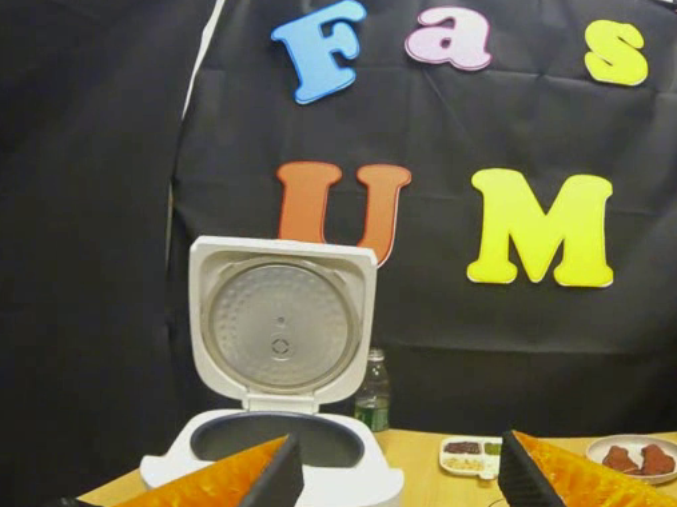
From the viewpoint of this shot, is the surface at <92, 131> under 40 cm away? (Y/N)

N.

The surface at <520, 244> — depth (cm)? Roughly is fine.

88 cm.

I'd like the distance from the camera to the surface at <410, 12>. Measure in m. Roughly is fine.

1.01 m.

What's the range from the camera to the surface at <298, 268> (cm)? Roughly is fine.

48 cm.

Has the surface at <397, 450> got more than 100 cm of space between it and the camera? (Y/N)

N.

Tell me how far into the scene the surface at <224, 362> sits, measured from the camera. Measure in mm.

501 mm.

